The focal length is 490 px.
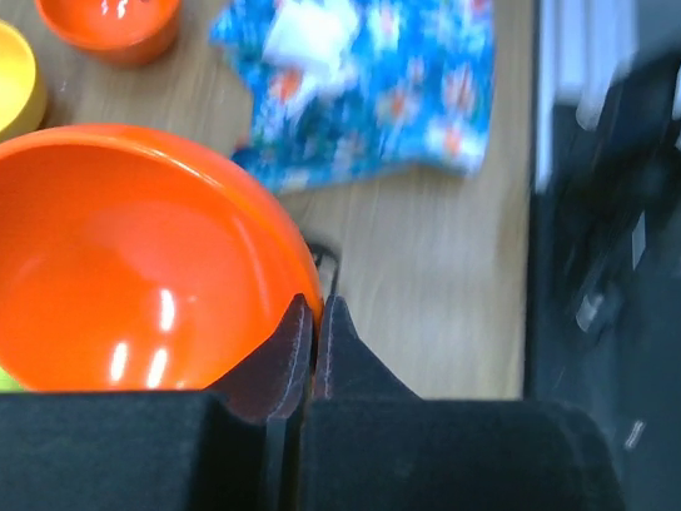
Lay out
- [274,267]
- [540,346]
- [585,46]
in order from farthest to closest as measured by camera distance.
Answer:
[585,46] → [540,346] → [274,267]

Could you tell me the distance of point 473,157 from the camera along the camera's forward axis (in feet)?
1.242

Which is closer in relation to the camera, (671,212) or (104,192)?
(104,192)

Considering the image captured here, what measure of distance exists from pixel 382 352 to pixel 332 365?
0.287 m

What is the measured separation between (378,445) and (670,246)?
463mm

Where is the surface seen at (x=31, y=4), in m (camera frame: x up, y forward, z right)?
(0.226, 0.434, -0.278)

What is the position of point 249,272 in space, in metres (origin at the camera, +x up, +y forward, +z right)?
(-0.006, 0.166, -0.031)

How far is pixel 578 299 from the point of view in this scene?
385 millimetres

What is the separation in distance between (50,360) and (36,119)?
11.21 inches

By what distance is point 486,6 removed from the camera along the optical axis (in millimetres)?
433

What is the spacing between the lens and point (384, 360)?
372 mm

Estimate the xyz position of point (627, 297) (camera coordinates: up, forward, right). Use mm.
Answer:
(-34, 391, 231)

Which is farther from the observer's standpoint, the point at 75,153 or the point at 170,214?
the point at 170,214

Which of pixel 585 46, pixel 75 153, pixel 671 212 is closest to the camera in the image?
pixel 75 153

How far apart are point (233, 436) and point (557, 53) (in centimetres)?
50.4

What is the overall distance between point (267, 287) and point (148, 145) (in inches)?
2.53

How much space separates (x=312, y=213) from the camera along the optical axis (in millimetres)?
398

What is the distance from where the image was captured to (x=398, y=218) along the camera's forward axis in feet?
1.318

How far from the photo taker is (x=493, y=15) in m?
0.461

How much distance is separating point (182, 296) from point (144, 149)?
0.245 feet

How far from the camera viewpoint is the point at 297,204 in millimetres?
399

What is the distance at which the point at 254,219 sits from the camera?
4.80 inches

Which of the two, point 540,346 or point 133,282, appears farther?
point 540,346
